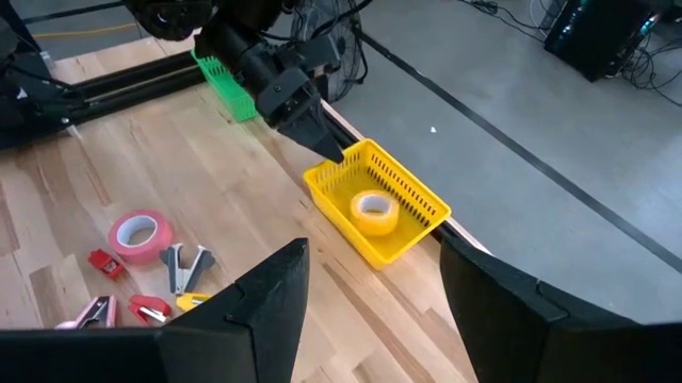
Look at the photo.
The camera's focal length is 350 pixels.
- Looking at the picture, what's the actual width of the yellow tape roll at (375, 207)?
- Approximately 58mm.
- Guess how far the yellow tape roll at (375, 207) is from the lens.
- Roughly 447mm from the viewpoint.
